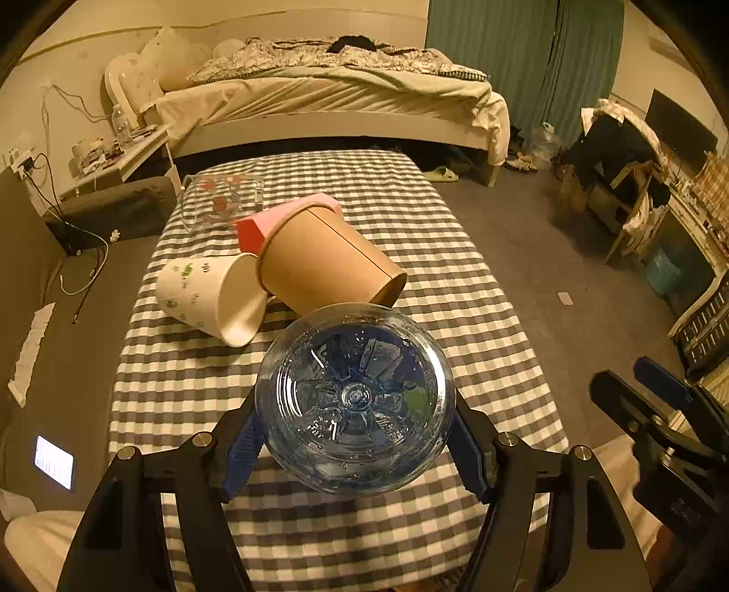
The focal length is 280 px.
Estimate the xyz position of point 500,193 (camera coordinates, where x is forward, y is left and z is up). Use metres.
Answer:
(1.469, -0.912, 0.737)

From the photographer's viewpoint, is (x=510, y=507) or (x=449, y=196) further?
(x=449, y=196)

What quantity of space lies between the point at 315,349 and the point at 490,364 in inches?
7.34

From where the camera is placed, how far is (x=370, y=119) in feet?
3.702

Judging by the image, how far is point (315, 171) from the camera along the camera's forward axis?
401 mm

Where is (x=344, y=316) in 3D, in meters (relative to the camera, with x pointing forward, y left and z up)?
(0.104, 0.003, -0.002)

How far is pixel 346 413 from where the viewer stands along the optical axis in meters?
0.087

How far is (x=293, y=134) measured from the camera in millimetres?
1144

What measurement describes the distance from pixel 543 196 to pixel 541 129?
0.890m

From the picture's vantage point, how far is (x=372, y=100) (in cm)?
106.1

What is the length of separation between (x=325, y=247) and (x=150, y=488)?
6.63 inches

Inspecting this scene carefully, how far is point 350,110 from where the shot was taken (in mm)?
1086

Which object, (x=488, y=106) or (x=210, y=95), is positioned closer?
(x=210, y=95)

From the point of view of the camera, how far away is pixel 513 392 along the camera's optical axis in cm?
20.7

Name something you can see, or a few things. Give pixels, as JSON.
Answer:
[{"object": "clear bottle", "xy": [356, 403]}]

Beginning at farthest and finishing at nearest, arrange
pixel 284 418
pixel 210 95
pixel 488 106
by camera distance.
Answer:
pixel 488 106, pixel 210 95, pixel 284 418

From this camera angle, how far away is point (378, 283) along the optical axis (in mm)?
176

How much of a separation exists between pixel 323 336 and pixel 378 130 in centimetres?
142.0
